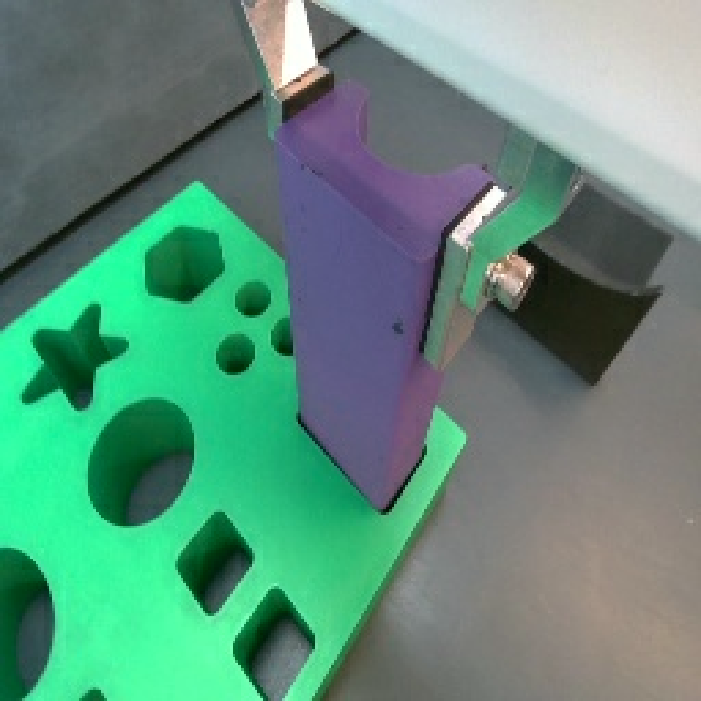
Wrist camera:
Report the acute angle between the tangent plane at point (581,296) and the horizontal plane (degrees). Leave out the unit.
89

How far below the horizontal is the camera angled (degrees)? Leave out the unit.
53

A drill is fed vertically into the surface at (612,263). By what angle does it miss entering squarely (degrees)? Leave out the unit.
37

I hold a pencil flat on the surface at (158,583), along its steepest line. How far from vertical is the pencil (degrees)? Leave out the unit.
89

